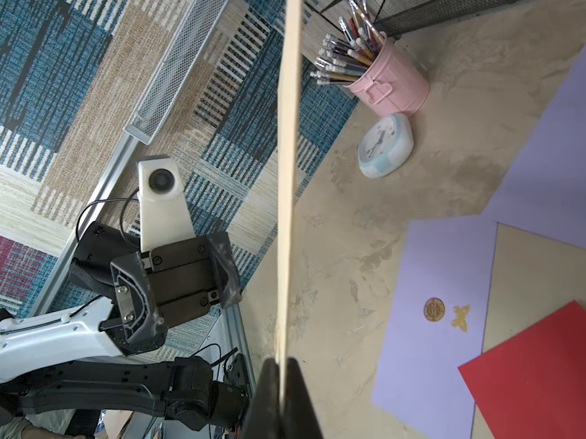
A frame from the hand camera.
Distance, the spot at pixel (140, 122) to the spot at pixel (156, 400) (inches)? 19 inches.
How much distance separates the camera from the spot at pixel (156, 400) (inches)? 17 inches.
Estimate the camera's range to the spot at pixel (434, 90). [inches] 19 inches.
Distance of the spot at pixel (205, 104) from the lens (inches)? 26 inches.
